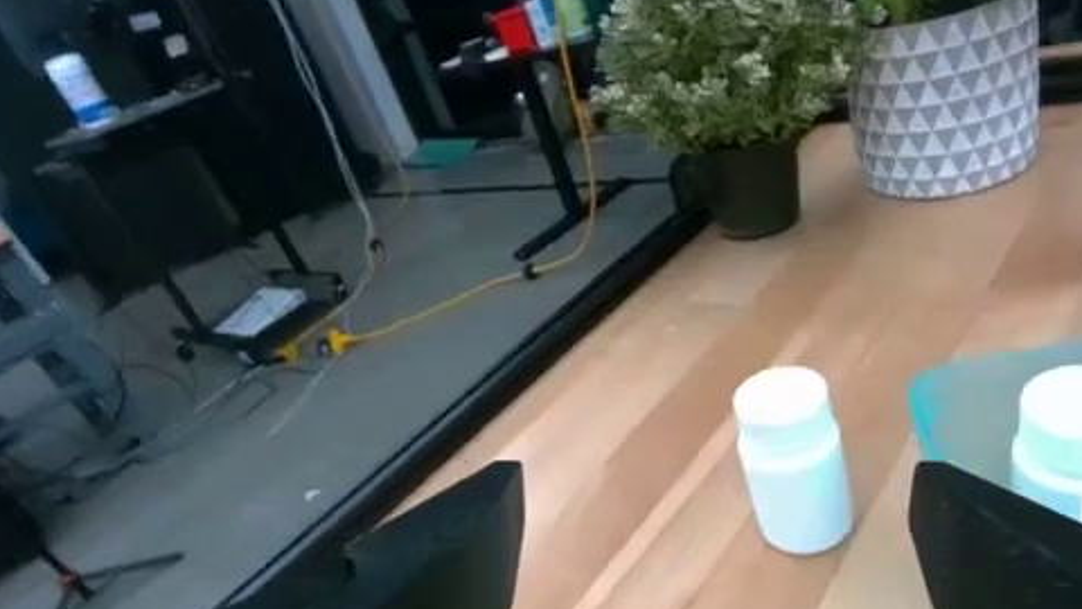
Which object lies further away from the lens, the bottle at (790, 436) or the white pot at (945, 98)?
The white pot.

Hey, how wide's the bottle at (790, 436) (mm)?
38 millimetres.

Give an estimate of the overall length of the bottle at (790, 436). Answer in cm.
7.6 centimetres.

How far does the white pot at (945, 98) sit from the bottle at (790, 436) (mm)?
335 millimetres.

